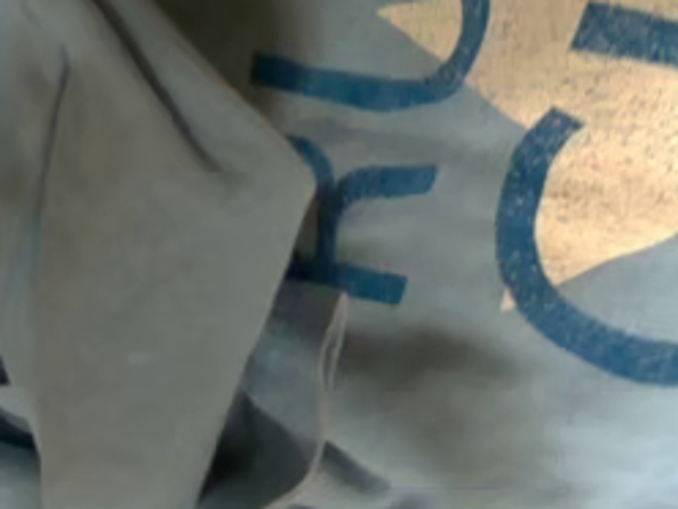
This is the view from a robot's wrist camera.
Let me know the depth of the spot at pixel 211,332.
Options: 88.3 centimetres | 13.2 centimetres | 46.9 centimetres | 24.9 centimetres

13.2 centimetres

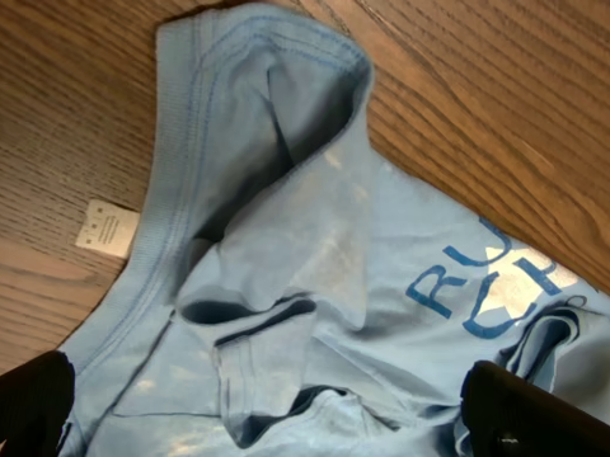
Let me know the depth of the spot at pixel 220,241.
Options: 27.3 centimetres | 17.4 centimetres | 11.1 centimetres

17.4 centimetres

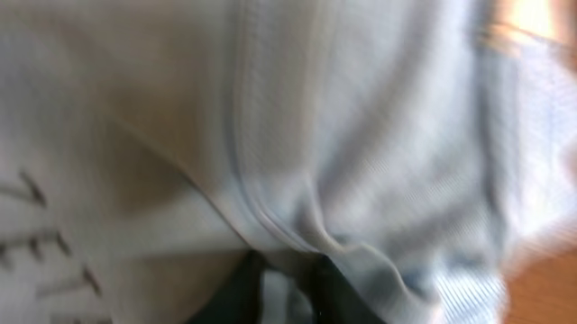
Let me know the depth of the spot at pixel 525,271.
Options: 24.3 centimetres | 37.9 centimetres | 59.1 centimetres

24.3 centimetres

